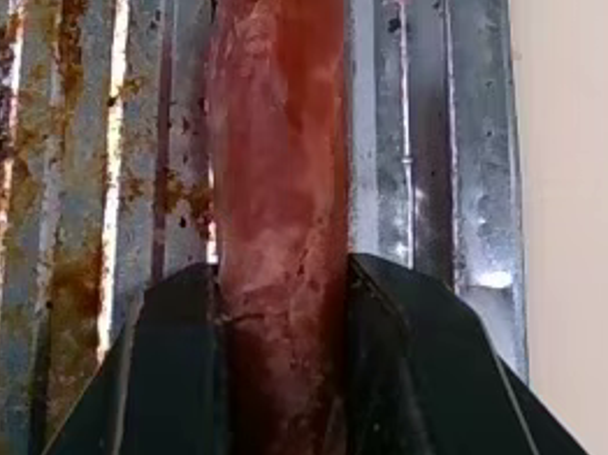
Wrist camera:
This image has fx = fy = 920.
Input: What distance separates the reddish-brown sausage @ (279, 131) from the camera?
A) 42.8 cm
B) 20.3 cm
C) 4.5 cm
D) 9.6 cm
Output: D
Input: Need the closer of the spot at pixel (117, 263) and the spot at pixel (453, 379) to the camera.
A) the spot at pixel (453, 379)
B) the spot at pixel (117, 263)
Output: A
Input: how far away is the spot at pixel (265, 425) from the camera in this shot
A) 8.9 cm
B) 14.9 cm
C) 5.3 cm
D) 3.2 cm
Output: A
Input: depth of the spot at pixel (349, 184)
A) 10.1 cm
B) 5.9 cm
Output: A
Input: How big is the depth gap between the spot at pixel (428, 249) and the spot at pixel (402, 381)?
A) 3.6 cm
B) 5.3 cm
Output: A
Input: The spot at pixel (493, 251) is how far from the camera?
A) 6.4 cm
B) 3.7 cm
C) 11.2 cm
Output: C
